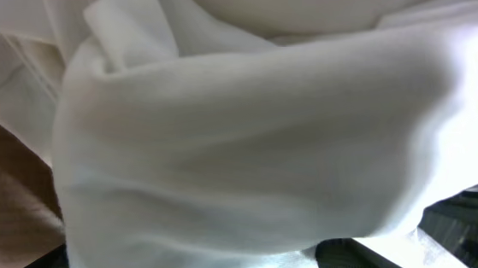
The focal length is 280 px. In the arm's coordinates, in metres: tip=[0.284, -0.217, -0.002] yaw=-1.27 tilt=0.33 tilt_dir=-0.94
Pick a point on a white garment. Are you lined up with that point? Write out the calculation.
White garment: pixel (246, 148)
Where the gripper would land: (205, 244)
Gap right in the picture ≈ 0.005 m
Gap up in the picture ≈ 0.042 m
Picture right, in the arm's axes = (cos(yaw), sin(yaw)) = (cos(-1.27), sin(-1.27)) = (0.296, -0.955)
Picture up, in the arm's axes = (-sin(yaw), cos(yaw)) = (0.955, 0.296)
Move = gap right × picture right + gap up × picture up = 0.005 × (0.296, -0.955) + 0.042 × (0.955, 0.296) = (0.042, 0.008) m
New position = tip + move = (0.284, -0.217) + (0.042, 0.008) = (0.326, -0.209) m
Length of the move = √(0.042² + 0.008²) = 0.043 m
Lined up (within 0.02 m)? 0.043 ≥ 0.02, so no
